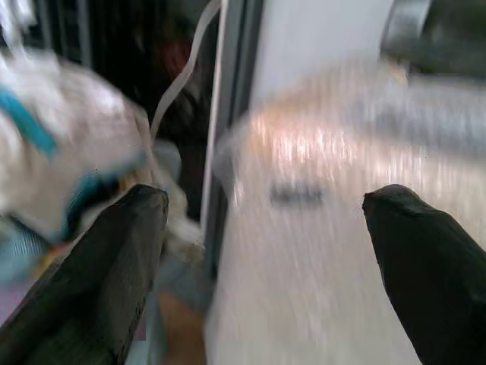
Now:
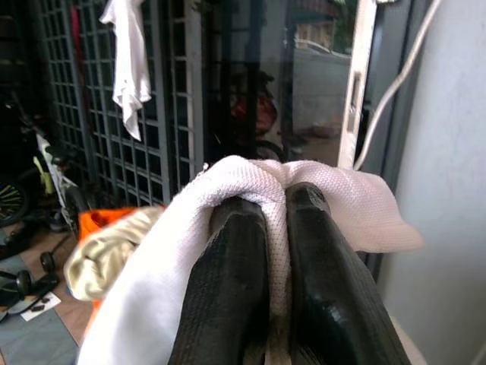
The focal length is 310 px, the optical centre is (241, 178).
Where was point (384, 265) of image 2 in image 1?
hidden
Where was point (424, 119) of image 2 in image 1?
[269, 64]
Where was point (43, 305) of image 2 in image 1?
out of view
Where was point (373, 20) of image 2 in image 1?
out of view
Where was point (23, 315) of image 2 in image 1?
out of view
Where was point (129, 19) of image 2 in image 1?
out of view
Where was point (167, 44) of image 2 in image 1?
out of view
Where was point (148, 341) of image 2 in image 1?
out of view
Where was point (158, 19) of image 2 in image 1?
out of view
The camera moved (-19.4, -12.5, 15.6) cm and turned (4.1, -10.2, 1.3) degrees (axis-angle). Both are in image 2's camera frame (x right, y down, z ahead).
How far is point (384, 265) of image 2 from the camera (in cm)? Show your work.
Same point in image 1: hidden, so can't triangulate
Depth: about 84.3 cm
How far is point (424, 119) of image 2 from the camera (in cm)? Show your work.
Same point in image 1: (269, 64)
Lens distortion: small
Without the rotation = (269, 64) rotated by (-4.1, 10.2, -1.3) degrees = (322, 84)
Disparity in x = 322 - 424 = -102 px
Pixels from centre = 322 - 241 = 81 px
Depth = (focal length * move right - pixels from centre * move ahead) / disparity = (310 * (-19.4) - 81 * 15.6) / (-102) = (-6014 - 1263.6) / (-102) = -7277.6 / (-102) = 71.3 cm
